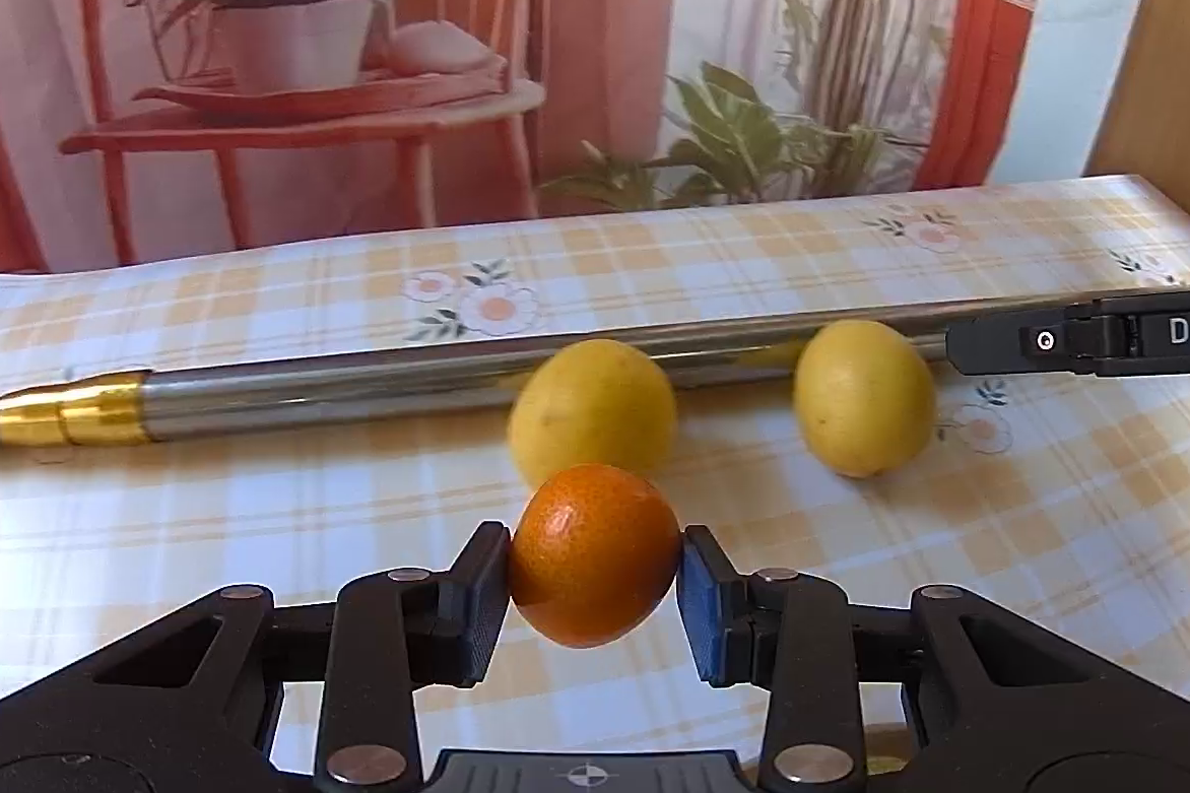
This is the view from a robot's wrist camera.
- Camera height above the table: 22 cm.
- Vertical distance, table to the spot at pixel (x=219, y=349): 0 cm.
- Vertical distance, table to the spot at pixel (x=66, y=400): 3 cm.
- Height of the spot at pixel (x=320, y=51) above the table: 2 cm.
